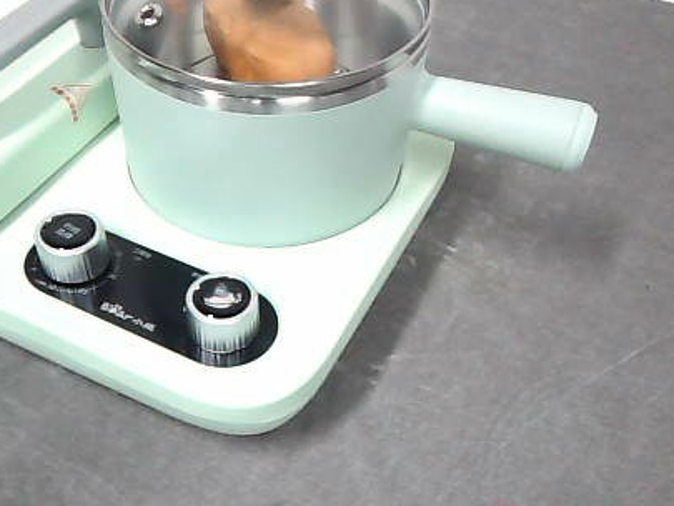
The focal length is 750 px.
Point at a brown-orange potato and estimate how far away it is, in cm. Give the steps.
Position in the image: (270, 37)
Opposite edges: (207, 31), (325, 31)
Size in the image = 325 - 207 = 118 px
Physical size ≈ 6.0 cm
Distance from the camera = focal length × physical size / size in the image = 750 × 6.0 / 118 = 38.1 cm
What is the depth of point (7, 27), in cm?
37.4
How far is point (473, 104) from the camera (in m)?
0.35
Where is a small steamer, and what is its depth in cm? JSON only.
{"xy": [267, 155], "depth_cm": 33.8}
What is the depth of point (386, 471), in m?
0.36
